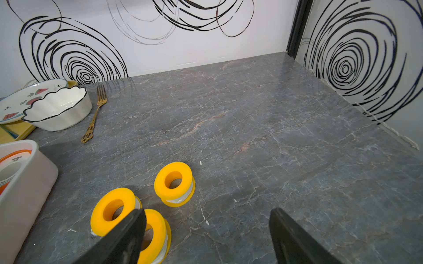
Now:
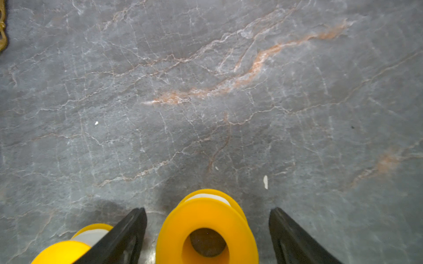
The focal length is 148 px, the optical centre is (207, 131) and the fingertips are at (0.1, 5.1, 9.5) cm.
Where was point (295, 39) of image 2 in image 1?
[207, 119]
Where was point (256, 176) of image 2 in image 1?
[196, 161]
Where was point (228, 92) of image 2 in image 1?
[184, 137]
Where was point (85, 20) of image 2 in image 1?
[128, 124]
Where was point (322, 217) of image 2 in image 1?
[223, 170]
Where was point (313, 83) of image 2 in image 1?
[215, 129]
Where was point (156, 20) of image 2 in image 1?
[157, 120]
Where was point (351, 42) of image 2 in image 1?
[226, 116]
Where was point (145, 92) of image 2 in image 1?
[151, 143]
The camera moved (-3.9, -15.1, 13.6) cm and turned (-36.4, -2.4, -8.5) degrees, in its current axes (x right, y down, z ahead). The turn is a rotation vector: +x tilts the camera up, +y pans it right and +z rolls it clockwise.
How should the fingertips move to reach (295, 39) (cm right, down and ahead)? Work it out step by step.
In image 1: (207, 119)
Lens distortion: small
Corrected for the turn = (207, 119) rotated by (36.4, 2.4, 8.5) degrees = (226, 3)
Shift in x = 226 − 295 = -69 px
Pixels from centre = 226 − 207 = 19 px
Depth = (focal length × move right − pixels from centre × move ahead) ÷ shift = (148 × (-3.9) − 19 × 13.6) ÷ (-69) = (-577.2 − 258.4) ÷ (-69) = -835.6 ÷ (-69) = 12.1 cm
Right of the camera ≈ 7.2 cm
Down from the camera ≈ -7.0 cm
Offset = (right, down, depth) − fingertips = (7.2, -7.0, 12.1) − (0.1, 5.1, 9.5) = (7.1, -12.1, 2.6) cm
Between the fingers? no
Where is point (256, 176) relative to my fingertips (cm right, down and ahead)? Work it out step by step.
In image 1: (196, 161)
Lens distortion: small
Corrected for the turn = (196, 161) rotated by (36.4, 2.4, 8.5) degrees = (205, 61)
Shift in y = 61 − 176 = -115 px
Pixels from centre = 61 − 131 = -70 px
Depth = (focal length × move down − pixels from centre × move ahead) ÷ shift = (148 × (-15.1) − (-70) × 13.6) ÷ (-115) = (-2234.8 − (-952)) ÷ (-115) = -1282.8 ÷ (-115) = 11.2 cm
Right of the camera ≈ 3.7 cm
Down from the camera ≈ 3.2 cm
Offset = (right, down, depth) − fingertips = (3.7, 3.2, 11.2) − (0.1, 5.1, 9.5) = (3.6, -1.9, 1.7) cm
Between the fingers? no
